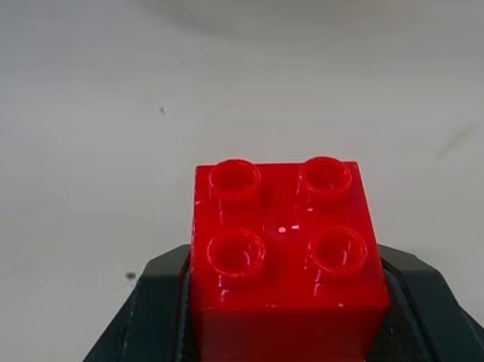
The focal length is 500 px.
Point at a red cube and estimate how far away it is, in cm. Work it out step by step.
Location: (282, 267)
Edge pixels: (192, 279), (382, 274)
Size in pixels = sqrt((382 - 192)**2 + (279 - 274)**2) = 190 px
Physical size ~ 2.9 cm
Depth = focal length * physical size / size in pixels = 500 * 2.9 / 190 = 7.6 cm
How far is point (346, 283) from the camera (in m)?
0.075
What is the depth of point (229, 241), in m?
0.077
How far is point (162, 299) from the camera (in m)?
0.071
